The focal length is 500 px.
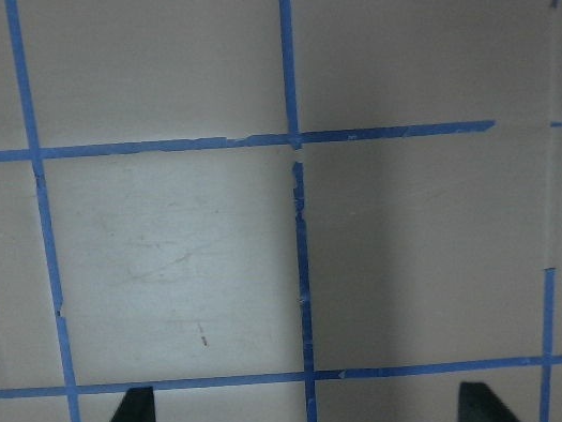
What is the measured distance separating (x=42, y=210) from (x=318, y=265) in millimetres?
270

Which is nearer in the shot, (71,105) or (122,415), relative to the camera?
(122,415)

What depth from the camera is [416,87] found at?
462mm

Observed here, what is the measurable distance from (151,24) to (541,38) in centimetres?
35.2

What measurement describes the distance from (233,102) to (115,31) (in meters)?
0.123

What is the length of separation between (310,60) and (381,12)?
2.96 inches

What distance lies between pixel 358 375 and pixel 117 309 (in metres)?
0.252

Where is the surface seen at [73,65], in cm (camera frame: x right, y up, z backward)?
(-18.8, 13.2, -44.6)

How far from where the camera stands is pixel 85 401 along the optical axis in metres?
0.501

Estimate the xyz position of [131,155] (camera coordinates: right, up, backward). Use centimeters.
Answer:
(-14.0, 5.2, -46.1)

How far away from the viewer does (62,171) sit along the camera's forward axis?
0.461 meters

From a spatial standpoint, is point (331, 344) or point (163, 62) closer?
point (163, 62)

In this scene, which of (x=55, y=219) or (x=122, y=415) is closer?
(x=122, y=415)

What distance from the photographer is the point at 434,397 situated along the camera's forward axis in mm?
515

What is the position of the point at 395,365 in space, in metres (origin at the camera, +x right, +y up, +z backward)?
(0.116, -0.157, -0.508)

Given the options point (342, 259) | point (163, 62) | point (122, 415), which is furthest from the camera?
point (342, 259)

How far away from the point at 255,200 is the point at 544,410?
14.70 inches

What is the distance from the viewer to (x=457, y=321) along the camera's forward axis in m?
0.502

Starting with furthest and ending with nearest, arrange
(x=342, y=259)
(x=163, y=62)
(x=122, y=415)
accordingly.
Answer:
(x=342, y=259) → (x=163, y=62) → (x=122, y=415)

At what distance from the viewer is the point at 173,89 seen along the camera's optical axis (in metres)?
0.453

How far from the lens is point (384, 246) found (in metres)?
0.486

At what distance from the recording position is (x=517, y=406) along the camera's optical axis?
521 mm

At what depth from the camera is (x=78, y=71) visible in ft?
1.465
